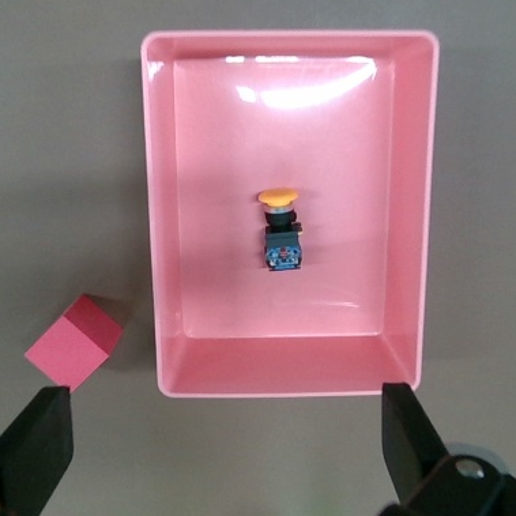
Q: Does reaching the button seen at (283, 232) mean moving the hand left or right?
A: Right
Q: After a 16 cm push forward along its pointing axis, is the end effector still shy of the button seen at (283, 232)?
A: Yes
